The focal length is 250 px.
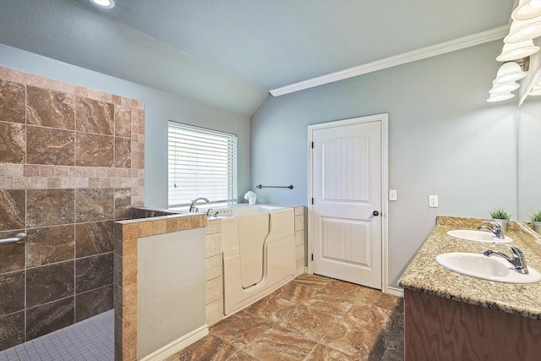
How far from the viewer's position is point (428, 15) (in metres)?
2.04

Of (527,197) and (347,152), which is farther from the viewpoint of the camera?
(347,152)

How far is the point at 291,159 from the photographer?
3.57 metres

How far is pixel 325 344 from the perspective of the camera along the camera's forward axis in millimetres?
1929

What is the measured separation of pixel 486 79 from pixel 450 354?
2.43 m

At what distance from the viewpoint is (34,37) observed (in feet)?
6.34

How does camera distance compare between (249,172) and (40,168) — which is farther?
(249,172)

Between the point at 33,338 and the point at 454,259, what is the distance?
310 cm

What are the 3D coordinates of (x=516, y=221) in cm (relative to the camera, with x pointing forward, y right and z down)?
(208, 204, 34)

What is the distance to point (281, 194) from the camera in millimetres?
3654

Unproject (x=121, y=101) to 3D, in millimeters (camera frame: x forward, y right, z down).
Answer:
(2533, -1507, -794)

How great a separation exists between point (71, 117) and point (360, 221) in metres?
3.12

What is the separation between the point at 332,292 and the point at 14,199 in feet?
9.94

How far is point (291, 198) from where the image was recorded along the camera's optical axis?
3568mm

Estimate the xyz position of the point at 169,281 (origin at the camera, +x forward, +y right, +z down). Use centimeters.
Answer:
(183, -74, 74)

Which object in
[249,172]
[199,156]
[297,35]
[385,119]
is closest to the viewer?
[297,35]

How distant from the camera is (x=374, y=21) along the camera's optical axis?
83.0 inches

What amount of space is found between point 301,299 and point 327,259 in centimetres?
77

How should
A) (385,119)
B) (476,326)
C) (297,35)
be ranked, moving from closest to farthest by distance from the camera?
(476,326) < (297,35) < (385,119)

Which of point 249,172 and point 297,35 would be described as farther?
point 249,172

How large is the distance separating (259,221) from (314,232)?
38.1 inches

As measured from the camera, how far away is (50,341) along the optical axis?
1.97 metres

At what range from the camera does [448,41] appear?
237 cm
